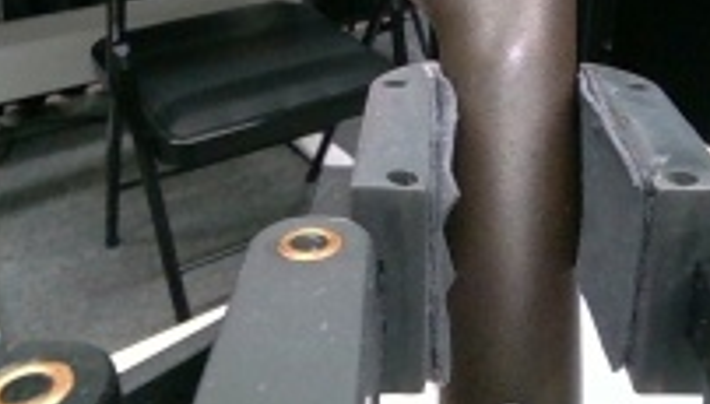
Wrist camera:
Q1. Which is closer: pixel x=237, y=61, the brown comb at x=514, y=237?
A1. the brown comb at x=514, y=237

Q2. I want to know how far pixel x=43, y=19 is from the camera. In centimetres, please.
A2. approximately 153 cm

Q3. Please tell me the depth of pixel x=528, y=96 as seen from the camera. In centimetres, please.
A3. approximately 10 cm

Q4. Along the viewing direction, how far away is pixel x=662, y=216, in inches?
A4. approximately 3 in

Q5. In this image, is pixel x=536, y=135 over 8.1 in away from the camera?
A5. no

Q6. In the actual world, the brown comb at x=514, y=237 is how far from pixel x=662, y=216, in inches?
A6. approximately 1 in

